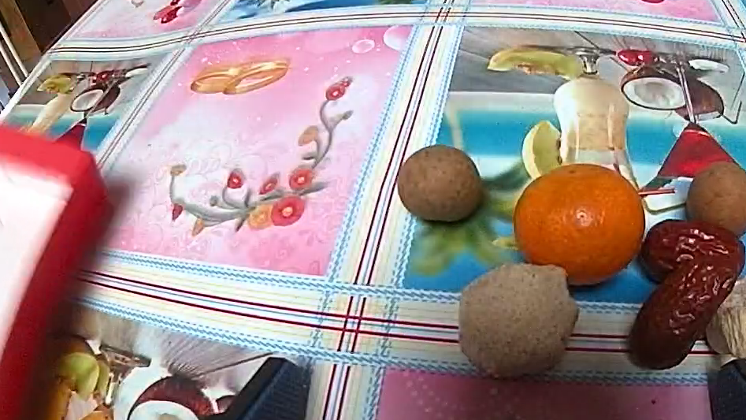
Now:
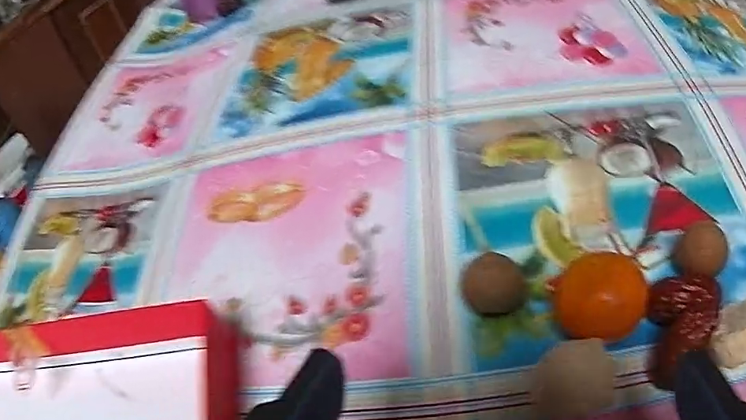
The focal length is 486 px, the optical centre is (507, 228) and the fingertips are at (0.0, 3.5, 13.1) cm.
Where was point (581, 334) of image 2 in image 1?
[539, 258]
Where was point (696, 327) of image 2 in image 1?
[700, 285]
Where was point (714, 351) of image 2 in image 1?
[723, 328]
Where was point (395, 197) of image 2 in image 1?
[378, 86]
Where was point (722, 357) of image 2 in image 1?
[732, 339]
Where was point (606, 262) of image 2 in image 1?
[591, 174]
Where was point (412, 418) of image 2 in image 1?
[309, 327]
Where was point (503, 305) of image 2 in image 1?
[453, 210]
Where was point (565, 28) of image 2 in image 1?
out of view
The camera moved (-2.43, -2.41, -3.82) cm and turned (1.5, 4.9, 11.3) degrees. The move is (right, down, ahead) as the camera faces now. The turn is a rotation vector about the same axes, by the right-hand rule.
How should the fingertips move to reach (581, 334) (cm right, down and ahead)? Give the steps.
In image 1: (539, 258)
Lens distortion: small
Corrected for the turn = (539, 258) rotated by (-1.5, -4.9, -11.3) degrees = (504, 268)
Shift in x = 504 - 581 = -77 px
Pixels from centre = 504 - 507 = -3 px
Depth = (focal length * move right - pixels from centre * move ahead) / shift = (486 * (-2.43) - (-3) * (-3.82)) / (-77) = (-1180.98 - 11.46) / (-77) = -1192.44 / (-77) = 15.5 cm
Right of the camera = (x - centre x) * depth / focal length = (581 - 507) * 15.5 / 486 = 2.4 cm
Down from the camera = (y - centre y) * depth / focal length = (334 - 228) * 15.5 / 486 = 3.4 cm
From the fingertips = (right, down, depth) - fingertips = (2.4, 3.4, 15.5) - (0.0, 3.5, 13.1) = (2.4, -0.1, 2.4) cm
Between the fingers? no
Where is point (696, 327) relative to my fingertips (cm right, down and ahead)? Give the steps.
In image 1: (700, 285)
Lens distortion: too large to triangulate
Depth ~ 14.8 cm
Right of the camera ~ 6.2 cm
Down from the camera ~ 3.2 cm
From the fingertips = (right, down, depth) - fingertips = (6.2, 3.2, 14.8) - (0.0, 3.5, 13.1) = (6.2, -0.3, 1.7) cm
Between the fingers? no
